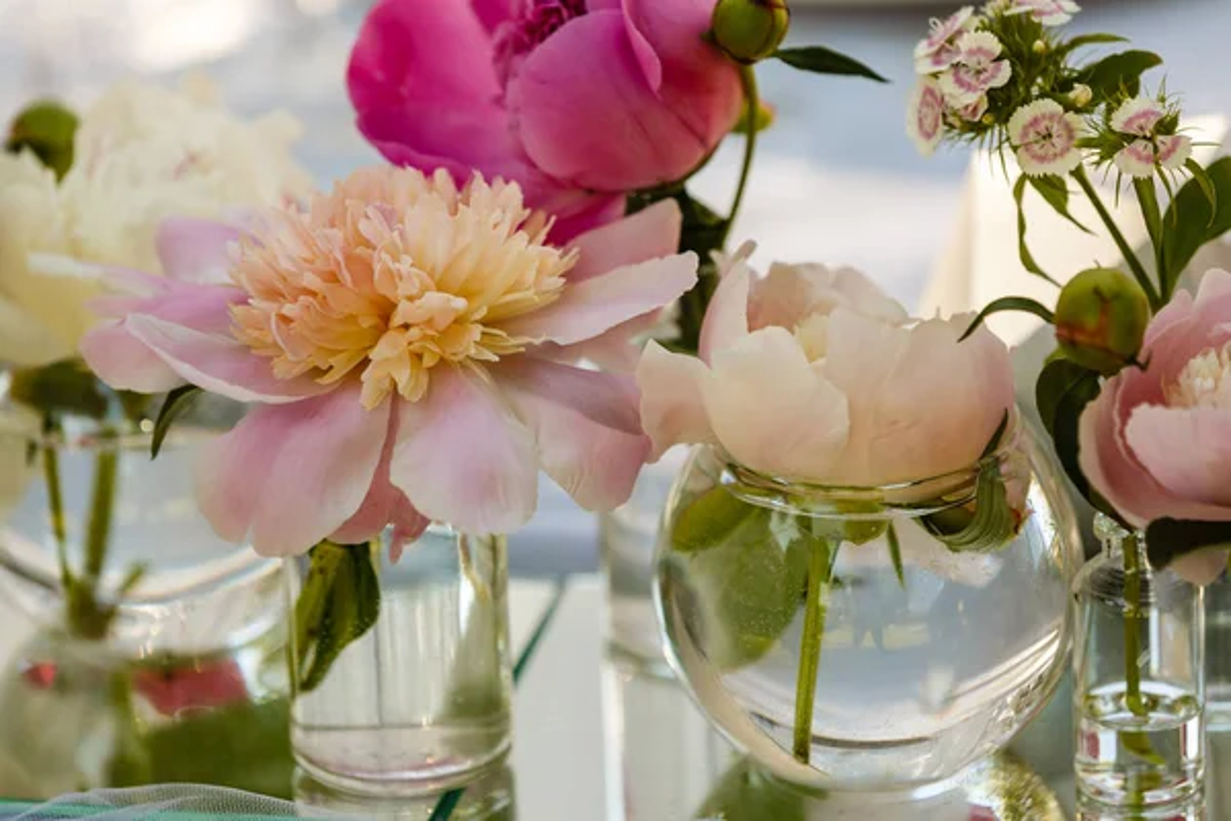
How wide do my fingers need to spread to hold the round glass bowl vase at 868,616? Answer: About 117mm, judging by the image.
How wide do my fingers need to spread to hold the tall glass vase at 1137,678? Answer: Around 37mm, I'd say.
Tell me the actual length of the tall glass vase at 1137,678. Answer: It comes to about 81mm.
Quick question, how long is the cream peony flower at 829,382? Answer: Somewhere around 102mm.
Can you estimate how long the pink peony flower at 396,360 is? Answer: 170mm end to end.
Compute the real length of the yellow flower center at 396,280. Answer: It's 97mm long.
